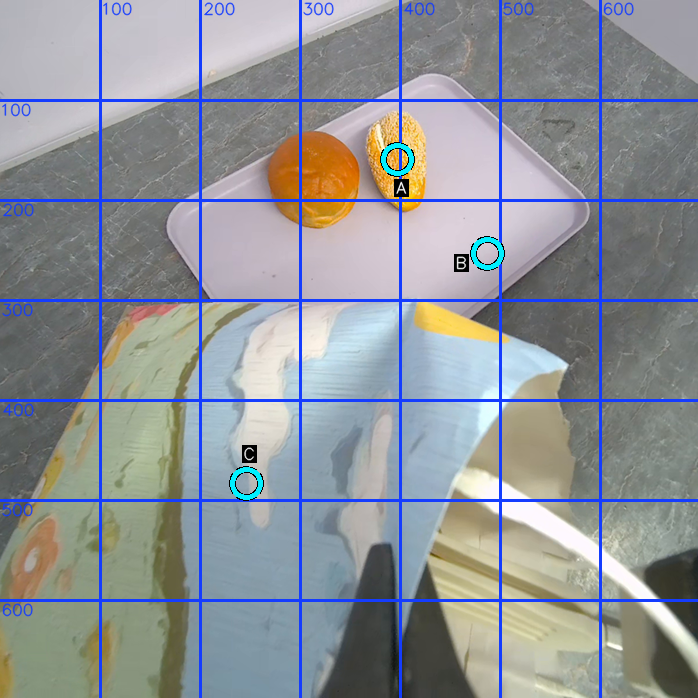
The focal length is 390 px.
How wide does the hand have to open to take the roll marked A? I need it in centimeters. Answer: 5.7cm
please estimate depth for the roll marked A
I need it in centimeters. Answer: 39.0cm
